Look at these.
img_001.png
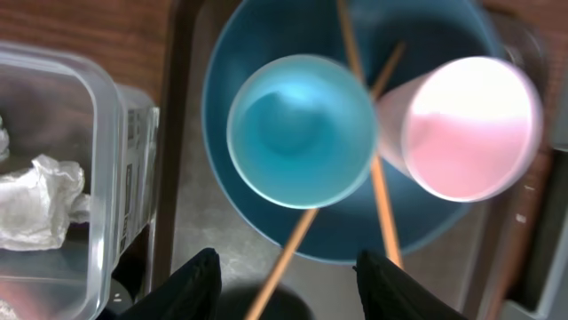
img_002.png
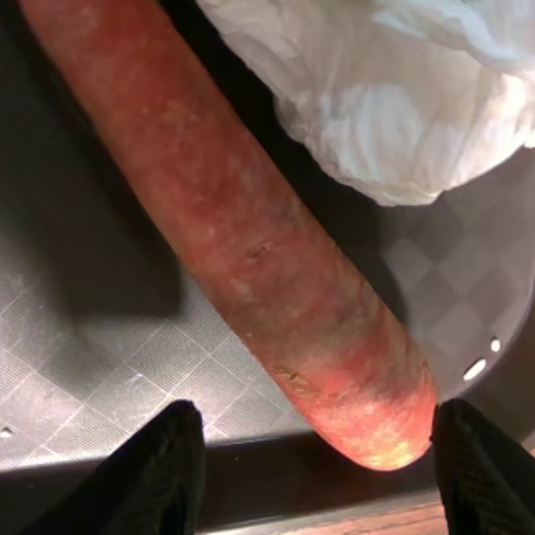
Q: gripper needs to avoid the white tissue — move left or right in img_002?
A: Left.
